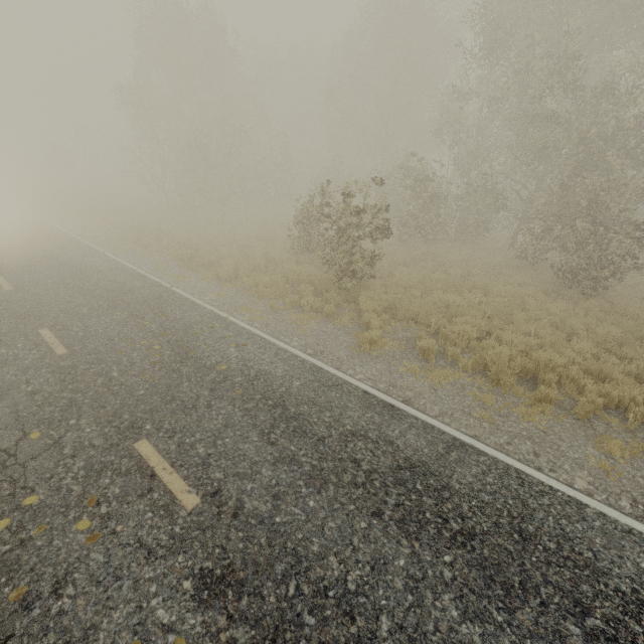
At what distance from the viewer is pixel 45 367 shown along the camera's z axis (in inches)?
247

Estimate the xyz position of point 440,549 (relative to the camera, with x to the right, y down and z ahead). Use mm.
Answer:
(1356, 2614, 3693)

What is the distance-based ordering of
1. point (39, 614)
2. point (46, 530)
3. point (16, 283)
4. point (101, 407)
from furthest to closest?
point (16, 283) → point (101, 407) → point (46, 530) → point (39, 614)

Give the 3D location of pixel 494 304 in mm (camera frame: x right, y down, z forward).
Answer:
(5623, -574, 10492)

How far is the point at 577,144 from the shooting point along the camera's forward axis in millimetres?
12070

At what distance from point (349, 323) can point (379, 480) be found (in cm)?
528

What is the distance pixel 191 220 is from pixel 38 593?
21730 millimetres

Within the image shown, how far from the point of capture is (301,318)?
9352 mm

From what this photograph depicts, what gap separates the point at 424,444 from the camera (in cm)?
518

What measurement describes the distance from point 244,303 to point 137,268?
17.1 feet

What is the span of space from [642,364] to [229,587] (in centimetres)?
994

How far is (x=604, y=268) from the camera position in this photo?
11.6 meters

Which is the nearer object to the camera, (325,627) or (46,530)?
(325,627)

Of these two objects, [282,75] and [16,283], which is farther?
[282,75]

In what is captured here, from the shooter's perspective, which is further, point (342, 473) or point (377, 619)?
point (342, 473)

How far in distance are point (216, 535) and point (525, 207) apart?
19.4m

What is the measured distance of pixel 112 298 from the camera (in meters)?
9.43

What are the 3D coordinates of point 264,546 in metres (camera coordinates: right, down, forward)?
(-0.65, 2.51, 3.60)

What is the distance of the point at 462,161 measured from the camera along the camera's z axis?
699 inches

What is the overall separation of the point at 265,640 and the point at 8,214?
26.6 meters

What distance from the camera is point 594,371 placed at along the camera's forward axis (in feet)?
24.8

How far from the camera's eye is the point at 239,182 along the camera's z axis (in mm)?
25219

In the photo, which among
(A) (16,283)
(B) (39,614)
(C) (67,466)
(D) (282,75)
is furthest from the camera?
(D) (282,75)
